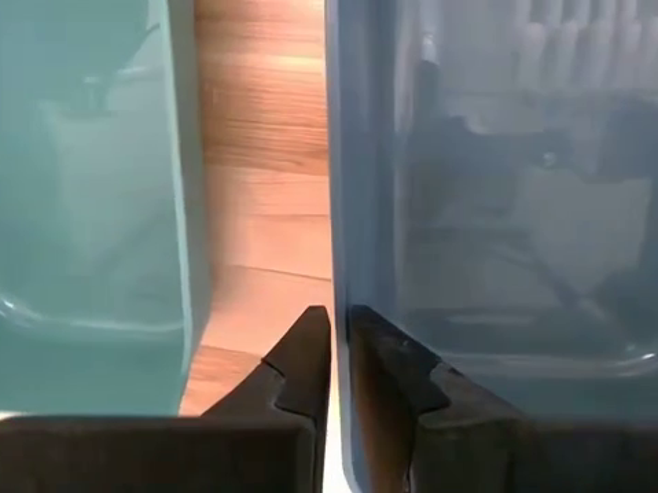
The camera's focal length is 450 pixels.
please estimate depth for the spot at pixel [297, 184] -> The depth is 18.7 cm.
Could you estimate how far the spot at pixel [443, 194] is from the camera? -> Its depth is about 16.7 cm.
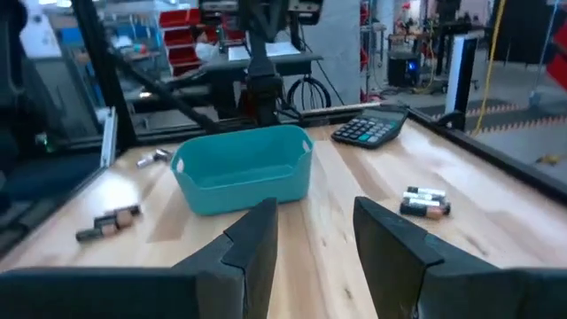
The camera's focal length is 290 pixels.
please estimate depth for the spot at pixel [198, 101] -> The depth is 112.8 cm.
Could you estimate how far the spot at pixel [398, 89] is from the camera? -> Its depth is about 396.8 cm.
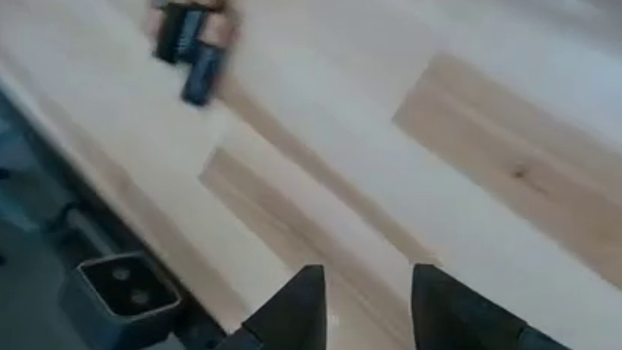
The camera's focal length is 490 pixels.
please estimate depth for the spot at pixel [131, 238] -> The depth is 29.9 cm.
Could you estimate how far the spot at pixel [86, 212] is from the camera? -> Its depth is about 31.7 cm.
